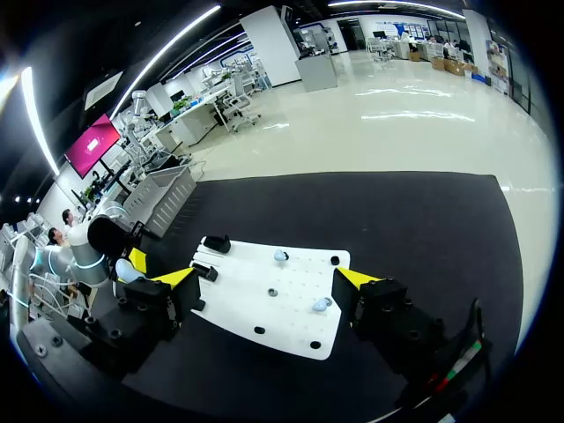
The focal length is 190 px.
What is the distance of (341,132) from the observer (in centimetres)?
186.6

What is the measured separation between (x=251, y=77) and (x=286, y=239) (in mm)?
5409

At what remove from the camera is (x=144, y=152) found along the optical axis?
2.415 metres

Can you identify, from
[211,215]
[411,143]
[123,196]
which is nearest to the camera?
[211,215]

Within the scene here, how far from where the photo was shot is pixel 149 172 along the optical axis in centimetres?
203.8

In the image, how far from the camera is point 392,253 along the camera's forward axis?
0.731 ft

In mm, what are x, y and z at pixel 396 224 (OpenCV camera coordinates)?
(198, 29, 248)

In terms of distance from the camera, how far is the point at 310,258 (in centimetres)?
26.7

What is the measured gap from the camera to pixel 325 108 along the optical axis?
2.462 metres

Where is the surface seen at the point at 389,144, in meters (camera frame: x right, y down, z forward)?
(1.125, -0.586, 1.443)

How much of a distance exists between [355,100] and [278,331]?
3.121m

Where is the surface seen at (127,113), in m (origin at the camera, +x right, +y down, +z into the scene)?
(-2.351, -1.513, 2.080)

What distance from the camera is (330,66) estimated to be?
9.106ft

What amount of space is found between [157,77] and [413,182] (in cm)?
703.6

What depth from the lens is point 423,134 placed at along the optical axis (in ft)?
4.380

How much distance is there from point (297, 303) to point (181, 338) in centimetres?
22.1

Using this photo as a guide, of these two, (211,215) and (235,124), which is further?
(235,124)

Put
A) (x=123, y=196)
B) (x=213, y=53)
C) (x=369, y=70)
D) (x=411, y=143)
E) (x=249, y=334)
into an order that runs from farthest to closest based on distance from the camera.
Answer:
(x=213, y=53), (x=369, y=70), (x=123, y=196), (x=411, y=143), (x=249, y=334)

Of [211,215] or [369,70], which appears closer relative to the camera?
[211,215]

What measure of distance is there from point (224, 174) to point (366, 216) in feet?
6.864

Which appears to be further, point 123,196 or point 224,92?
point 224,92

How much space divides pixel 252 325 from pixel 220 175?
2.119m

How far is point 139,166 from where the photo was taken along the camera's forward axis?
2307 mm
